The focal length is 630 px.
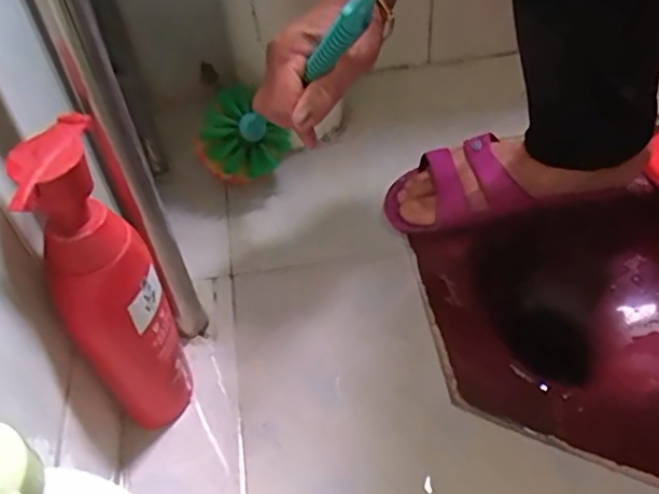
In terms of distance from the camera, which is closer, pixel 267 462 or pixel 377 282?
pixel 267 462

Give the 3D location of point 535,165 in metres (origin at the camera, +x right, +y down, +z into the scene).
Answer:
(0.187, -0.074, 0.569)

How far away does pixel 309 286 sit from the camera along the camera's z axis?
0.569 metres

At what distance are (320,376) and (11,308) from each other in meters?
0.252

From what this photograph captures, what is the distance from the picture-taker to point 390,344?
517 millimetres

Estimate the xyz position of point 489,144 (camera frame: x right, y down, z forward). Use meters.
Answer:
(0.156, -0.100, 0.611)

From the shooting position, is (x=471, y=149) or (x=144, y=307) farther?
(x=471, y=149)

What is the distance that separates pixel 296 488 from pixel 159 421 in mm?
111

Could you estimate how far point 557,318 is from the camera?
64.5 centimetres

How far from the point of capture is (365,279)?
0.569 m

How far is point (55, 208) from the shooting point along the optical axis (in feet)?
1.058

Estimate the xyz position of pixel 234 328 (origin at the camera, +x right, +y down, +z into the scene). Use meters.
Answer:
(-0.081, 0.069, 0.531)

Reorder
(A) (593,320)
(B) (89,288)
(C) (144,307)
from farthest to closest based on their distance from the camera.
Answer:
(A) (593,320)
(C) (144,307)
(B) (89,288)

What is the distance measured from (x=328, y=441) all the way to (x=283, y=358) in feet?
0.265

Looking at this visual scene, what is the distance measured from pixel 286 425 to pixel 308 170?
0.983ft

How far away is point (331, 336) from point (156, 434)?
0.159 m

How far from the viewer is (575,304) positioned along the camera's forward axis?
65.8 centimetres

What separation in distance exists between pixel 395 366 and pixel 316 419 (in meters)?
0.077

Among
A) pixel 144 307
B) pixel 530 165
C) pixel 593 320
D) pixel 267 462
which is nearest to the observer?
pixel 144 307

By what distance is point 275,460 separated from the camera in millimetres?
452

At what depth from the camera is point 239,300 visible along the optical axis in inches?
21.58

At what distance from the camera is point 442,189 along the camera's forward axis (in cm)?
58.7

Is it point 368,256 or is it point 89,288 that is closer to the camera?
point 89,288
